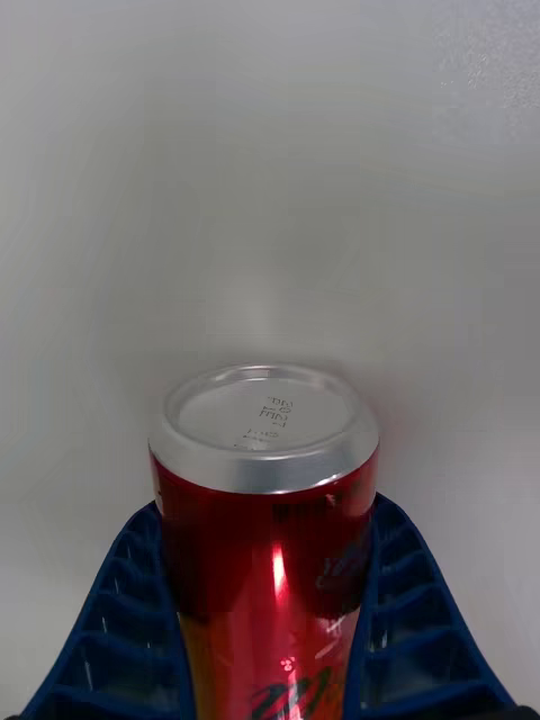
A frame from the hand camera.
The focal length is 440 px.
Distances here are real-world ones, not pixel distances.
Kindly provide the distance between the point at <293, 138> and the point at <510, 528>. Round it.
~5 inches.
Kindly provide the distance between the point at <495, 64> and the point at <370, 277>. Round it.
~2 inches.
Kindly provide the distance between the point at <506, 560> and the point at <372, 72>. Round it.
~6 inches.
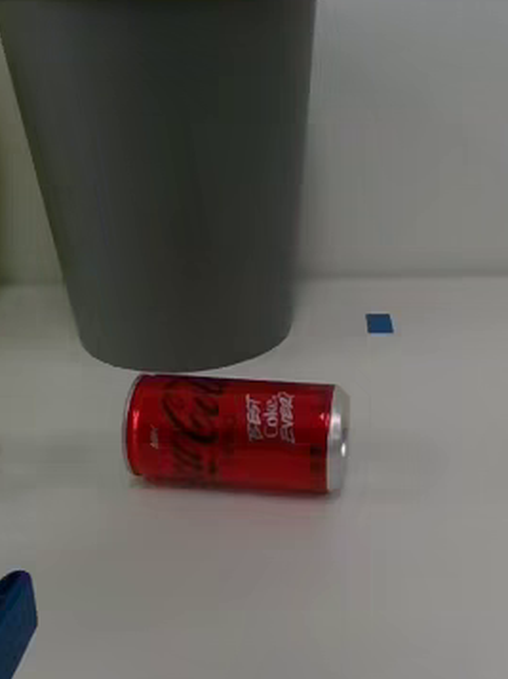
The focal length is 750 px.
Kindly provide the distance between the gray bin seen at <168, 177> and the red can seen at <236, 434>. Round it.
~7 inches.
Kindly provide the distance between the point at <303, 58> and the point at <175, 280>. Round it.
~6 inches.
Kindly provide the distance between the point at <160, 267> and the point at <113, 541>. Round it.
~7 inches.
